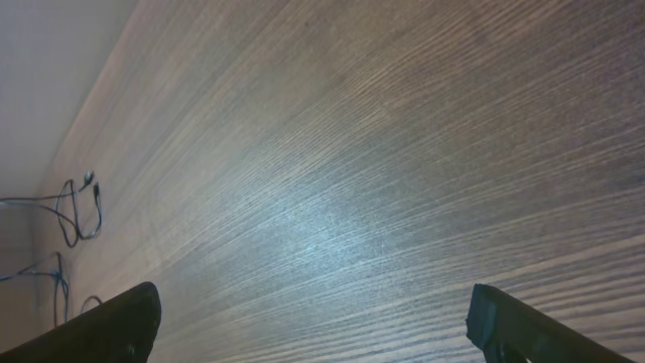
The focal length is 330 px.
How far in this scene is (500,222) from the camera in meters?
0.19

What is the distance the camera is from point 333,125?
26.5 cm

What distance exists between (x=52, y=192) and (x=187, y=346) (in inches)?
23.79

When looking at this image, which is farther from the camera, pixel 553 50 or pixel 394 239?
pixel 394 239

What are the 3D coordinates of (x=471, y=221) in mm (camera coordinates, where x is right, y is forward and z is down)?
(93, 201, 25)

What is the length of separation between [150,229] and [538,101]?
18.23 inches

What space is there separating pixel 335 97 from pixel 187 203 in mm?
236

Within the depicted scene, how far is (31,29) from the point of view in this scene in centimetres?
47.6

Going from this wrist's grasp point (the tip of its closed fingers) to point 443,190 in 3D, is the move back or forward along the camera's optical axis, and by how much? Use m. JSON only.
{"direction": "forward", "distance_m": 0.116}

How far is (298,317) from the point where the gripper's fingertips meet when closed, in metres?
0.21

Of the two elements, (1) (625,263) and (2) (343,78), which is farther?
(2) (343,78)

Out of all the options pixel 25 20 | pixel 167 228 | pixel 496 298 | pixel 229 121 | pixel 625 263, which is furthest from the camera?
pixel 25 20

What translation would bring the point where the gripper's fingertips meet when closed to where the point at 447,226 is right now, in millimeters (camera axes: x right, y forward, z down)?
(83, 114, -6)

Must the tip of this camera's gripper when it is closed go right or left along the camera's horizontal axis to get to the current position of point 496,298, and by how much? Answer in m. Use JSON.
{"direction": "right", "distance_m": 0.046}

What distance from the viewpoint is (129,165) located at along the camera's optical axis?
19.60 inches

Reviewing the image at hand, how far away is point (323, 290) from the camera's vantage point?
10.61 inches

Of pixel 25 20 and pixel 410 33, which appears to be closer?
pixel 410 33

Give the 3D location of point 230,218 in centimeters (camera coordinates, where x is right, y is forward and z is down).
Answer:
(-9.4, 34.5, 4.0)

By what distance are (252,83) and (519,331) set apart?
30.6 cm

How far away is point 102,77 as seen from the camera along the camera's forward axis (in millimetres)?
568

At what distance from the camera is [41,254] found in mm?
798

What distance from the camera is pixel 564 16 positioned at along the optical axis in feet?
0.57

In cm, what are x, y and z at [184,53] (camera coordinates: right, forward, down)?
(-16.7, 40.3, -15.7)

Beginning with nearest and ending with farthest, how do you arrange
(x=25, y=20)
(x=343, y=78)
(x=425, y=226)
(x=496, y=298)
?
(x=496, y=298) → (x=425, y=226) → (x=343, y=78) → (x=25, y=20)

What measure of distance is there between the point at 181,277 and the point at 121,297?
0.36 meters

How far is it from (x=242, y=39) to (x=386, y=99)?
184 mm

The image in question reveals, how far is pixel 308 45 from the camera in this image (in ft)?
0.92
